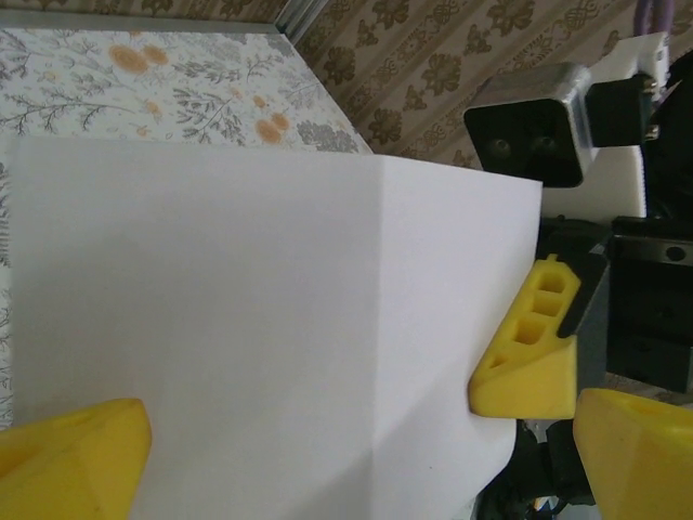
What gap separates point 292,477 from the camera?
0.100m

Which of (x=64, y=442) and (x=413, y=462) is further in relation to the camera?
(x=413, y=462)

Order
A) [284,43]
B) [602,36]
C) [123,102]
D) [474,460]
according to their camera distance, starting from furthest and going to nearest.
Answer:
[284,43], [602,36], [123,102], [474,460]

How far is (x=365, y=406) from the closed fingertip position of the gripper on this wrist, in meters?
0.012

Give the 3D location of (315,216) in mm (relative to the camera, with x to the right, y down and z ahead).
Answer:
(-8, -10, 96)

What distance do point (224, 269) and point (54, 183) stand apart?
40 millimetres

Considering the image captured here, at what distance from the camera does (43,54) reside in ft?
1.334

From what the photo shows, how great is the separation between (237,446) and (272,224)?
51mm

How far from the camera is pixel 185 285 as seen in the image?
3.64 inches

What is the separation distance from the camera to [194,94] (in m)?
0.519

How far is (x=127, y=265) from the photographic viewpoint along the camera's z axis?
91 mm

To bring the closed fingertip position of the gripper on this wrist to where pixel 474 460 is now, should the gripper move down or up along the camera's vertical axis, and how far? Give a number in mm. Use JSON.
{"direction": "down", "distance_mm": 37}

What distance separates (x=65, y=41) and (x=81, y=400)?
485mm

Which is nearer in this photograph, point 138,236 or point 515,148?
point 138,236

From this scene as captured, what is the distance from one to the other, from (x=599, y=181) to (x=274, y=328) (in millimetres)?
152

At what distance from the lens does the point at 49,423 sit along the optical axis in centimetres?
7.9

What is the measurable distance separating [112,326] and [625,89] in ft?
0.554

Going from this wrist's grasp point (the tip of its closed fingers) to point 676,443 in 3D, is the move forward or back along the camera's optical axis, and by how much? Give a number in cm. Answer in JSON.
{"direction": "back", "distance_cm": 2.7}

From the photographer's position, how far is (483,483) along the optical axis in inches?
6.12

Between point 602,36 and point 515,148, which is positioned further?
point 602,36

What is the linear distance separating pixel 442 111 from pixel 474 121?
0.610 meters

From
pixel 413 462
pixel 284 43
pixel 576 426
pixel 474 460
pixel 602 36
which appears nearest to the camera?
pixel 576 426

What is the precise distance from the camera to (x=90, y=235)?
9.0 cm

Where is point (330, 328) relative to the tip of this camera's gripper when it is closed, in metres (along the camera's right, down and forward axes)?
(-0.006, -0.018, 0.006)

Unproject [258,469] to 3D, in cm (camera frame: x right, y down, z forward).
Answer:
(-2.1, 4.9, 9.8)

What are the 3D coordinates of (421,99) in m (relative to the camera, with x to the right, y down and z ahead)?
(0.126, -0.283, 0.738)

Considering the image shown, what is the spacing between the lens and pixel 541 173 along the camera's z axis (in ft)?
0.554
